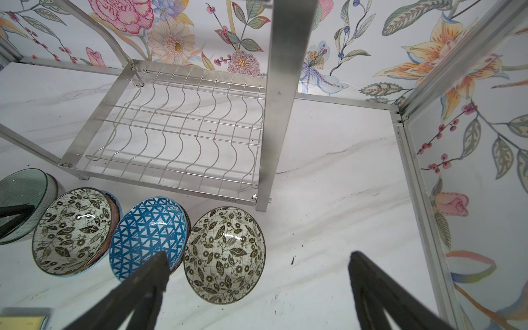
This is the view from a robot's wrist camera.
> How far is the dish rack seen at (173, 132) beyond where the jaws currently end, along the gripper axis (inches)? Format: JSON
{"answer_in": 14.1}
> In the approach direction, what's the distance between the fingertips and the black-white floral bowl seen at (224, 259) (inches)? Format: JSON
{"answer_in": 5.4}
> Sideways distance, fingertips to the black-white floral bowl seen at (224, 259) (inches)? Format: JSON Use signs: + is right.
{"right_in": -2.0}
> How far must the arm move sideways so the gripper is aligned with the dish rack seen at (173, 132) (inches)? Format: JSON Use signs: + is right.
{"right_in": -7.7}
